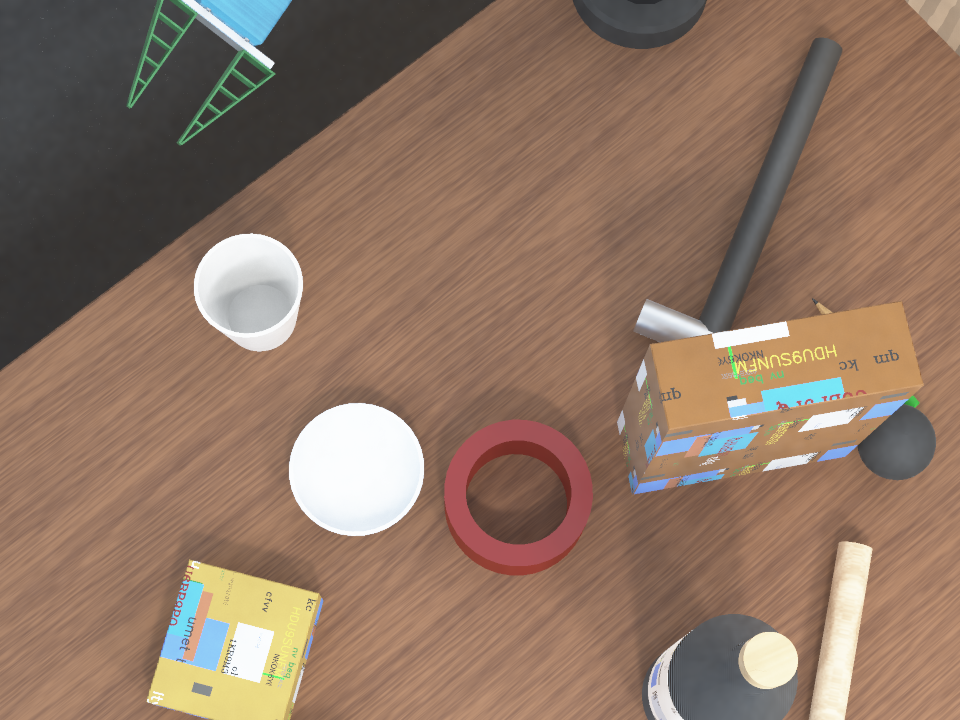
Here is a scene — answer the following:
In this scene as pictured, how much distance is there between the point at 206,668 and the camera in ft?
3.814

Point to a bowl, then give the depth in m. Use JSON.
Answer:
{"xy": [356, 469], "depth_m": 1.242}

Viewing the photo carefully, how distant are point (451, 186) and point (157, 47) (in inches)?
11.92

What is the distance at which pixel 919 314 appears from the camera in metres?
1.285

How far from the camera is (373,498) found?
1237mm

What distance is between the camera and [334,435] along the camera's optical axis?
4.079 ft

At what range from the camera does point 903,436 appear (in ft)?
3.942

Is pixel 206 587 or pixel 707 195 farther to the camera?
pixel 707 195

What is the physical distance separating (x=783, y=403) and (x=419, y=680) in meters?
0.353

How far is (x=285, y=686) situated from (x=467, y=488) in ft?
0.654

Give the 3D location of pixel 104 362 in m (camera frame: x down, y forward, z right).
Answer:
(0.002, 1.265, -0.285)

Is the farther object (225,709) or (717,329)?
(717,329)

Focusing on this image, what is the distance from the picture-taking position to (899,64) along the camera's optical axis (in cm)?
134.0

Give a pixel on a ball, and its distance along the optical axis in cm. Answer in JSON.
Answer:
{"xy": [899, 445], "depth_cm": 120.1}

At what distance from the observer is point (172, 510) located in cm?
123.6

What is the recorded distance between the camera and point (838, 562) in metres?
1.215

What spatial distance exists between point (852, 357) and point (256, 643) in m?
0.455

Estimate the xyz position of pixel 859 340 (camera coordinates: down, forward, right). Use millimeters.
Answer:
(-12, 1051, 239)

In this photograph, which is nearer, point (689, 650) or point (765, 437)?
point (689, 650)
